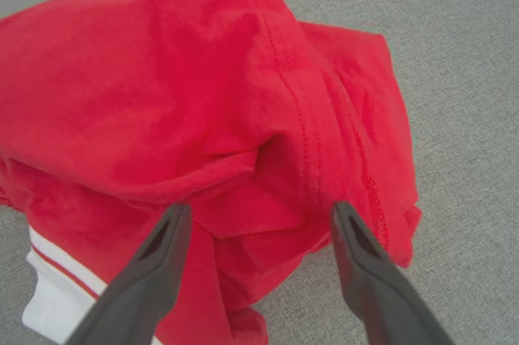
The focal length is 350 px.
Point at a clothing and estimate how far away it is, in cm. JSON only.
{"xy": [173, 83], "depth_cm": 12.3}
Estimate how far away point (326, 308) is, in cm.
19.4
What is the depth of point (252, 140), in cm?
12.1
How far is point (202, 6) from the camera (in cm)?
12.5
